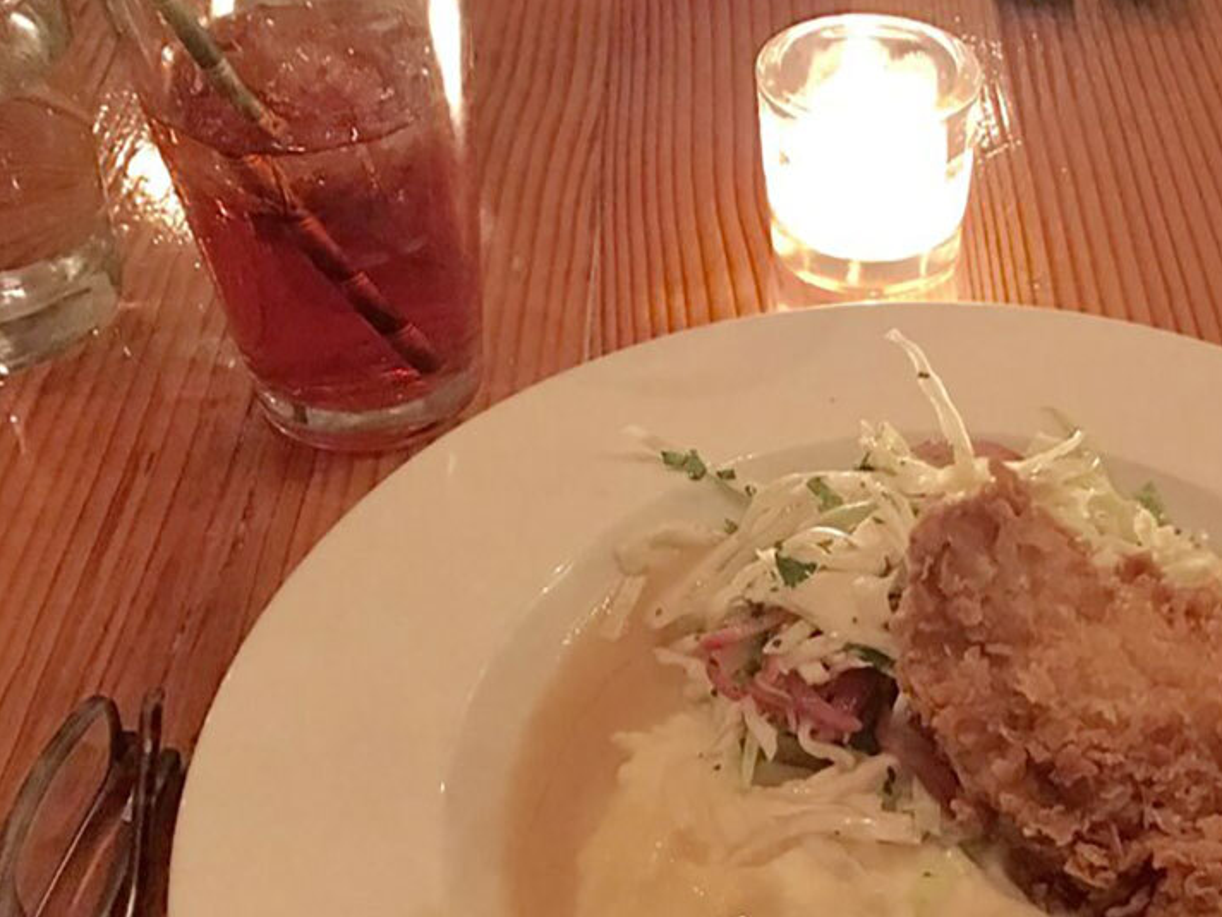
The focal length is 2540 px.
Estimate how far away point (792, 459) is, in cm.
54.3
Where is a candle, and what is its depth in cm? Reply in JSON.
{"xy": [865, 150], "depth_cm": 58.9}
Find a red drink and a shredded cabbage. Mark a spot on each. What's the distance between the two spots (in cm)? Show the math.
Red drink: at (357, 203), depth ≈ 52.4 cm
Shredded cabbage: at (852, 567), depth ≈ 52.8 cm
Gap across the image ≈ 12.7 cm
Depth gap = 52.8 − 52.4 = 0.4 cm
Distance = √(gap across the image² + depth gap²) = √(12.7² + 0.4²) = 12.7 cm
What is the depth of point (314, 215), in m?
0.52
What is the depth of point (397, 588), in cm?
49.3
